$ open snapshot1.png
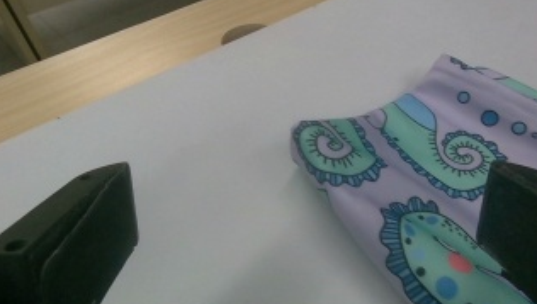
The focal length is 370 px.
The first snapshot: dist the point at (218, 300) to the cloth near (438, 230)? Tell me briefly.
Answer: 3.4 in or so.
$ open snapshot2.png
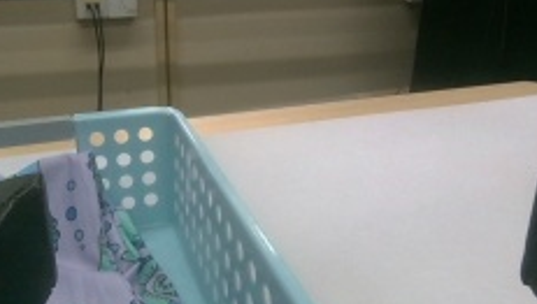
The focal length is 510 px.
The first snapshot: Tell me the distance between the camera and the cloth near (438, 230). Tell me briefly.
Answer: About 5.3 in from the camera.
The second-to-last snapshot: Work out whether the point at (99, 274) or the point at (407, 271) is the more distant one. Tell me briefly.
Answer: Probably the point at (407, 271).
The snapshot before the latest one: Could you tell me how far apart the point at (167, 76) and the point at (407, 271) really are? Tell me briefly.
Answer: 7.0 in or so.
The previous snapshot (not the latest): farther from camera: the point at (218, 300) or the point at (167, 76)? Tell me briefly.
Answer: Probably the point at (167, 76).
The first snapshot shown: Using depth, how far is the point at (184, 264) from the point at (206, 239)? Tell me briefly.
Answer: Approximately 0.5 in.
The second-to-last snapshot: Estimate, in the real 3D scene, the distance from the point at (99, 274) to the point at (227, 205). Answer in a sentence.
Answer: I get 3.6 in.
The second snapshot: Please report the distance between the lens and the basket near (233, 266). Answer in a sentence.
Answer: It's 8.8 in away.
